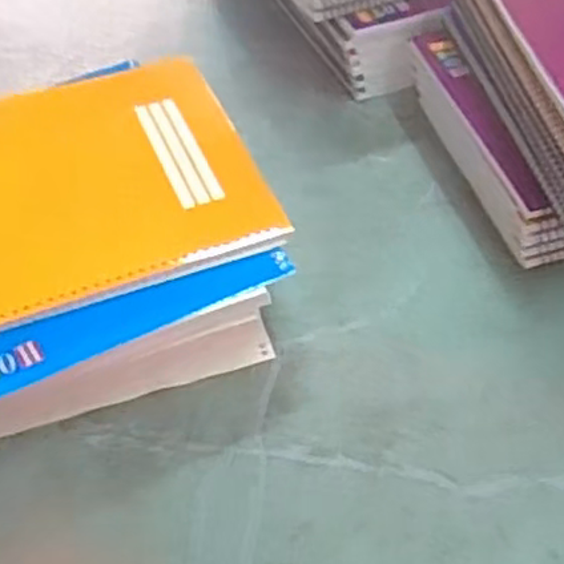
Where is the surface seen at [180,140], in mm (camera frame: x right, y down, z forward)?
(-63, -89, 566)

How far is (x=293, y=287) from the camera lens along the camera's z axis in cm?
54.2

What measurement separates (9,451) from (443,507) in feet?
0.827

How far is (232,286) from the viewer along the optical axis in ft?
1.589

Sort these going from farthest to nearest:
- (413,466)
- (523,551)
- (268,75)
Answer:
(268,75)
(413,466)
(523,551)

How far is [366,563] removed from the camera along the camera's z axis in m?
0.404

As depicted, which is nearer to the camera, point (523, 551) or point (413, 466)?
point (523, 551)

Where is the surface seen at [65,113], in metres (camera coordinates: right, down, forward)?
(-0.142, -0.110, 0.606)

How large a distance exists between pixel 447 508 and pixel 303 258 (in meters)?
0.207

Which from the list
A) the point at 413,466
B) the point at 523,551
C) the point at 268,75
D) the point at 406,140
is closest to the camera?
the point at 523,551

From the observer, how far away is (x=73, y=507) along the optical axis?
45.0cm

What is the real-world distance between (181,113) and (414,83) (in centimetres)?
20.0

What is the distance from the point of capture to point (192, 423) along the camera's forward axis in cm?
48.3

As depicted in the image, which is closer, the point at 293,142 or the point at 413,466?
the point at 413,466

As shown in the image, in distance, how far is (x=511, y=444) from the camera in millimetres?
442

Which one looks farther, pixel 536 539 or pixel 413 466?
pixel 413 466

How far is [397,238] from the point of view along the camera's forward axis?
56.0cm

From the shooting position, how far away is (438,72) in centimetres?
61.4

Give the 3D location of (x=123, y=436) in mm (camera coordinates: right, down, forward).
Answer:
(-91, 91, 481)

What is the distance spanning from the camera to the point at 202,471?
457 millimetres

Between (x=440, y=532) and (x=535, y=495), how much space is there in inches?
2.32

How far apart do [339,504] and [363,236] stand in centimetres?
20.5

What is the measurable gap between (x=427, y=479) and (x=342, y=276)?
16.2cm
